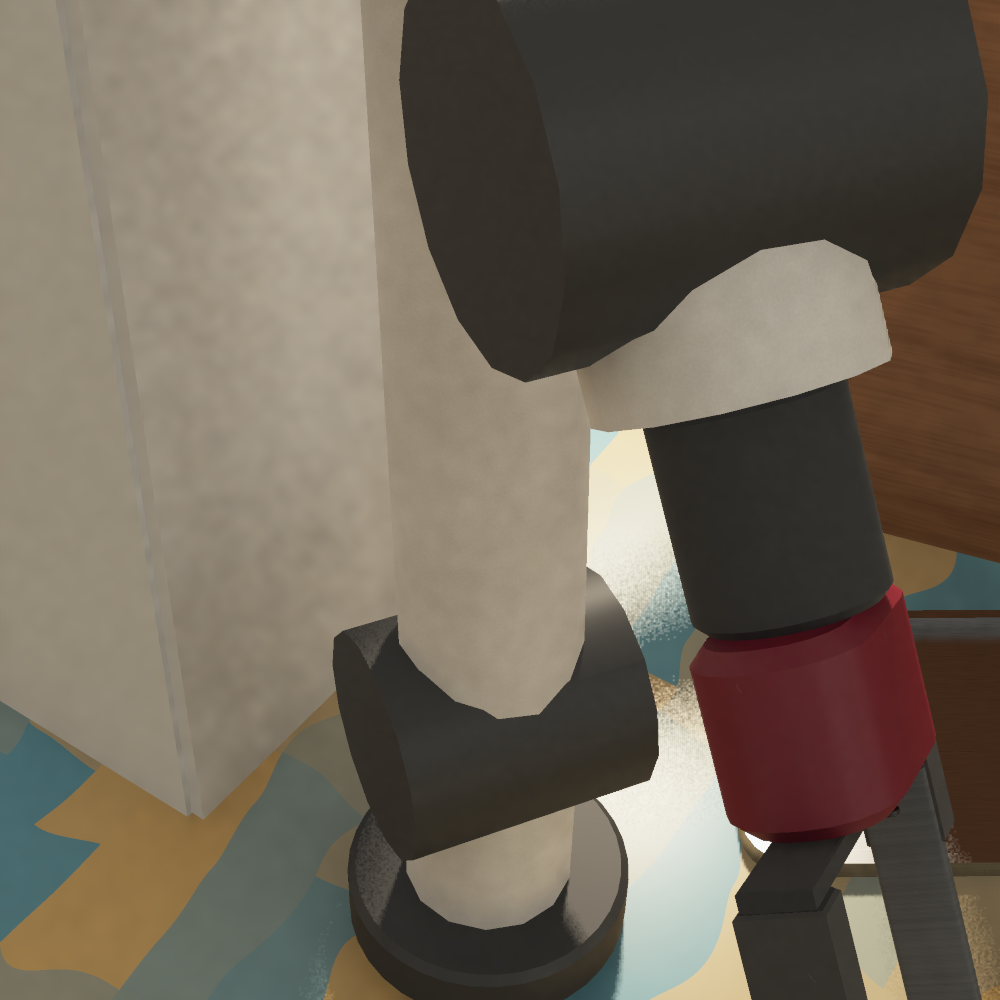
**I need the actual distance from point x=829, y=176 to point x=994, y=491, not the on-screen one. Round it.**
approx. 68 cm

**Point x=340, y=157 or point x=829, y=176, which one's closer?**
point x=829, y=176

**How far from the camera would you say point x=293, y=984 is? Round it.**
approx. 86 cm

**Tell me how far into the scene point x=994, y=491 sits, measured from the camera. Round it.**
approx. 106 cm

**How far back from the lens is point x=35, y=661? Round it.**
approx. 94 cm

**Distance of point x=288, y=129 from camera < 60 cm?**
no

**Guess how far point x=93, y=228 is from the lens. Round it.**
approx. 69 cm

